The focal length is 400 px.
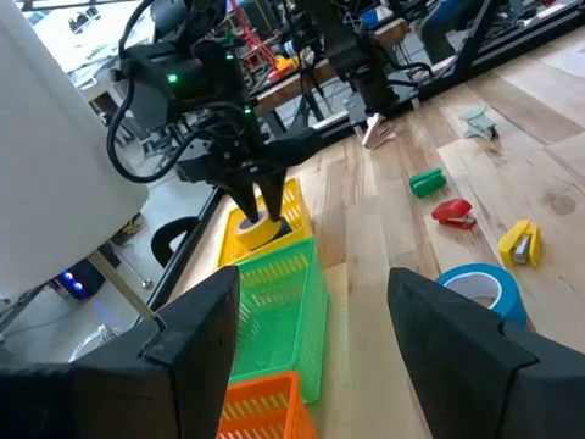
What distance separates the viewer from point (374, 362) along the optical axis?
11.84 inches

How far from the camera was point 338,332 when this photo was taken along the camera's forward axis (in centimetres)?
34.6

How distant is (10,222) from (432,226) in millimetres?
364

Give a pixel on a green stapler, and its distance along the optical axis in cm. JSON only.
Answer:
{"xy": [428, 183], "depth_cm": 44.8}

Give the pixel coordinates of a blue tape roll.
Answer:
(480, 293)

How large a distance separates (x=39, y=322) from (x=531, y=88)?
4.00 meters

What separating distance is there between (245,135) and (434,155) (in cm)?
26.0

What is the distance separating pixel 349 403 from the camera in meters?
0.28

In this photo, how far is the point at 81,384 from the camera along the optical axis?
3.7cm

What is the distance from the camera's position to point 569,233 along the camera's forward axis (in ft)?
1.01

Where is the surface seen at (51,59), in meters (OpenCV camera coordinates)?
(-0.182, -0.121, 0.293)

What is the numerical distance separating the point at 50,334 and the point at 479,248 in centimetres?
354.1

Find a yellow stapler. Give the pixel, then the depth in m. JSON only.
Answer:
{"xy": [521, 242], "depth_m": 0.307}

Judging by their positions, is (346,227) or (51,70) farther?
(346,227)

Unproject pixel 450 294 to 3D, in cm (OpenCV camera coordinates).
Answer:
(3.4, 1.6, 8.6)

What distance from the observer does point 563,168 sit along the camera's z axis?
373mm

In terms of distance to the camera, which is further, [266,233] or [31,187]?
[266,233]

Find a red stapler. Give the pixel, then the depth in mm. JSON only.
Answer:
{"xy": [453, 216], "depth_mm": 372}

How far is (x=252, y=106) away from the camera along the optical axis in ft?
1.45

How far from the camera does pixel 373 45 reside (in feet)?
2.13

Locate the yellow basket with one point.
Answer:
(296, 222)

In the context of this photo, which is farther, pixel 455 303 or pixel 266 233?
pixel 266 233
